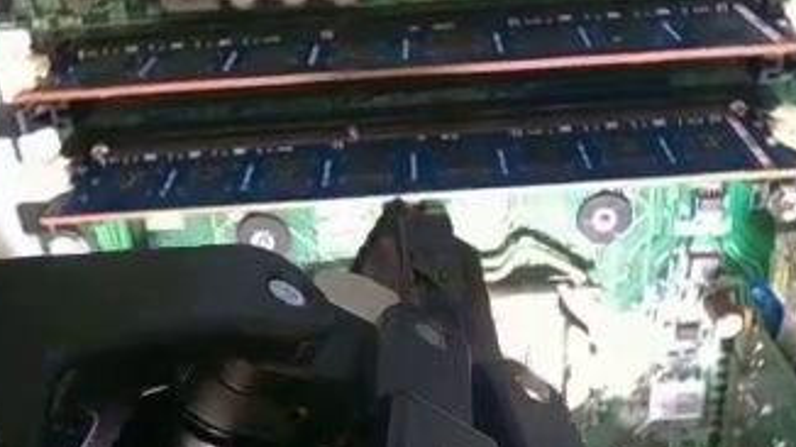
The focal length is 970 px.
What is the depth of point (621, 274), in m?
0.218
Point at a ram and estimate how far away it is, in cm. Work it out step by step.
Position in the image: (418, 164)
Edges: (74, 184), (771, 141)
Apparent size = √((771 − 74)² + (184 − 141)²) = 698 px
Real size ≈ 13.1 cm
Depth = focal length × real size ÷ apparent size = 970 × 13.1 ÷ 698 = 18.2 cm
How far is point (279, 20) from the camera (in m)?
0.180
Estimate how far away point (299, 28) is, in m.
0.178
